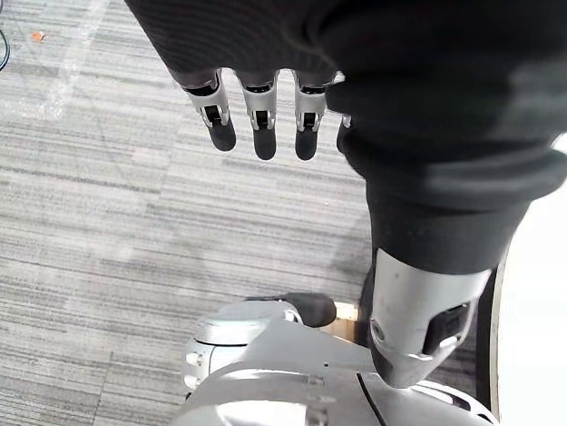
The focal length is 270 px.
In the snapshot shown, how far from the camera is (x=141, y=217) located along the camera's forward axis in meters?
0.604

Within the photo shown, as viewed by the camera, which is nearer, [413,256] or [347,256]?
[413,256]

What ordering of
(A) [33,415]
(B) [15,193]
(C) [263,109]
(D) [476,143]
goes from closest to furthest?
1. (D) [476,143]
2. (C) [263,109]
3. (A) [33,415]
4. (B) [15,193]

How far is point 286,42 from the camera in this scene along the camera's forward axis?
0.242 feet

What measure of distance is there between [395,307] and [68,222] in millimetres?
717

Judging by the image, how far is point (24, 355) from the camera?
0.521m

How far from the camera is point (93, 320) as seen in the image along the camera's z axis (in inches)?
21.26

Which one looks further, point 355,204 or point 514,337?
point 355,204

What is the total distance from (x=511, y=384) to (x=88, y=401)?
25.32 inches

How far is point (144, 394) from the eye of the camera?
0.501m

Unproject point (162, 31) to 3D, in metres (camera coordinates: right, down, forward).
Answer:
(-0.034, -0.051, 0.082)

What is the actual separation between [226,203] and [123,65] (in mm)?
459

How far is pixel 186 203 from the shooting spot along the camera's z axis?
61.6cm

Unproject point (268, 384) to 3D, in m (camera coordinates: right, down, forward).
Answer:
(-0.007, 0.086, 0.135)

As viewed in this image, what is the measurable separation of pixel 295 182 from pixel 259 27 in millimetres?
570

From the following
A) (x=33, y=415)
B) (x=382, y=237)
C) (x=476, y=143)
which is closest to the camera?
(x=476, y=143)

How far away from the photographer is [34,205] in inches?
24.16

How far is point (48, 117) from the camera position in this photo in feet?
2.236

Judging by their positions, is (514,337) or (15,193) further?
(15,193)

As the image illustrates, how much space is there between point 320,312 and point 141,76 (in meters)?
0.713

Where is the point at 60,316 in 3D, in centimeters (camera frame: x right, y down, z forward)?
(-43.3, 20.2, 54.3)

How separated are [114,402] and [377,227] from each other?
25.10 inches

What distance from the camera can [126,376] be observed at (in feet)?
1.673
